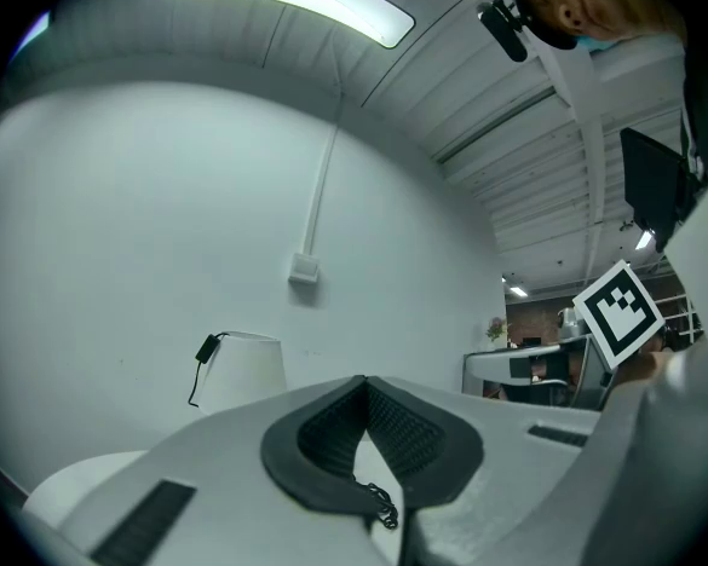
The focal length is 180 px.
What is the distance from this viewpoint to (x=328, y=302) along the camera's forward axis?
630mm

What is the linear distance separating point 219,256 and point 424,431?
62.8 centimetres

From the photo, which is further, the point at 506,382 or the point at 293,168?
the point at 293,168

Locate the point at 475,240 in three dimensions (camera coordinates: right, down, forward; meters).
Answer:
(1.055, -0.389, 1.393)

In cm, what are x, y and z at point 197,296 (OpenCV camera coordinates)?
(-44.8, 3.5, 43.9)

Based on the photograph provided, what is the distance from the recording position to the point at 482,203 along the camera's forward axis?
1776mm

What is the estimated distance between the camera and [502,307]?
1487 mm

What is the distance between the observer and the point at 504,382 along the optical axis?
0.12 meters

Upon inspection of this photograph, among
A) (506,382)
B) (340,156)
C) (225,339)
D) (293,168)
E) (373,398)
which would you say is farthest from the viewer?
(340,156)

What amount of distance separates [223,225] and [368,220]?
0.57 metres

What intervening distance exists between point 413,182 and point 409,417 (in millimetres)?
1281

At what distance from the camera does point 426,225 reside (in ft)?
3.36

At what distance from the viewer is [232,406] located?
10.73 inches

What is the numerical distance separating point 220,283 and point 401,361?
0.73 metres

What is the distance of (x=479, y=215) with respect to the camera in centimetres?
161.9

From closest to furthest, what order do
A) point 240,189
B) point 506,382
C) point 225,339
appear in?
point 506,382, point 225,339, point 240,189

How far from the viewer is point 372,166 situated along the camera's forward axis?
89.5 cm

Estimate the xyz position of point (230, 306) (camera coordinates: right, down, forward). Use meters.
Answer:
(-0.361, 0.066, 0.480)

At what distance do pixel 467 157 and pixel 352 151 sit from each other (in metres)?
1.03

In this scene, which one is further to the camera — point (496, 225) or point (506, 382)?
point (496, 225)

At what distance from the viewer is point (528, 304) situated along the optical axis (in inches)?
166.24

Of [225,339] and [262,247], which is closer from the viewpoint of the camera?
[225,339]

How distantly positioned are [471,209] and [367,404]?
198.9 centimetres
